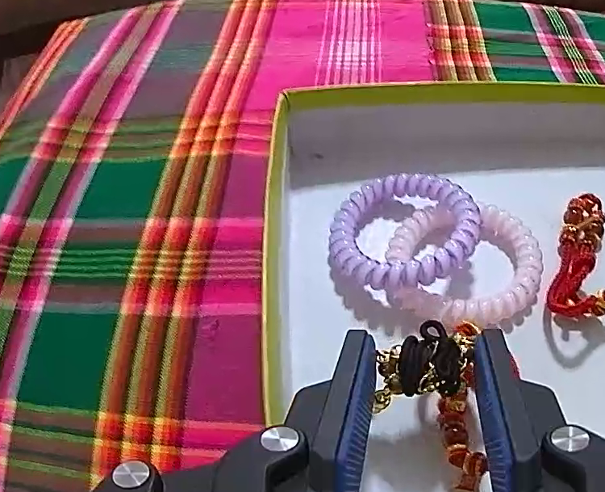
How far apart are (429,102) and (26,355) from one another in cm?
18.6

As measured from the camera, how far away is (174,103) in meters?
0.240

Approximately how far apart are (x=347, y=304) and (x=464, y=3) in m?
0.229

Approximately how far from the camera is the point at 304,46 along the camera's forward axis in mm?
262

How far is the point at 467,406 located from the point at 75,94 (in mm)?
244

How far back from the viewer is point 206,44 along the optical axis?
271mm

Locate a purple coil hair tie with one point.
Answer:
(402,229)

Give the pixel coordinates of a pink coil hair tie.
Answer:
(474,265)

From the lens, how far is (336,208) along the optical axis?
19.0cm

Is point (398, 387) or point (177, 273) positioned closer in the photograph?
point (398, 387)

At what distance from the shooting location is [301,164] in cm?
19.9

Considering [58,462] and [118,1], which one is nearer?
[58,462]

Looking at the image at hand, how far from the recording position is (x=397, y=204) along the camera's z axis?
7.23 inches

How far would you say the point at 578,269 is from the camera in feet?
0.494

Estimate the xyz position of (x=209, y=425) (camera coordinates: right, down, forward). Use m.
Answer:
(-0.031, 0.055, 0.146)

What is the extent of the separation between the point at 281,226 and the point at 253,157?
62 mm

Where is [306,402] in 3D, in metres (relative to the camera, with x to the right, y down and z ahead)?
(0.000, 0.032, 0.098)

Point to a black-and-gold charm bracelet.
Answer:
(434, 370)

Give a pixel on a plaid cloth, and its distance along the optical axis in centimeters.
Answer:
(110, 216), 19.9 centimeters

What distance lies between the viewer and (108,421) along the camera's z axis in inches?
5.82

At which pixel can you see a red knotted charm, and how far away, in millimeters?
(583, 265), 150 millimeters

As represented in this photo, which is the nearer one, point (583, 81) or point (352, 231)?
point (352, 231)

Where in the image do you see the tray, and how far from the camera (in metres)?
(515, 91), 0.183 metres
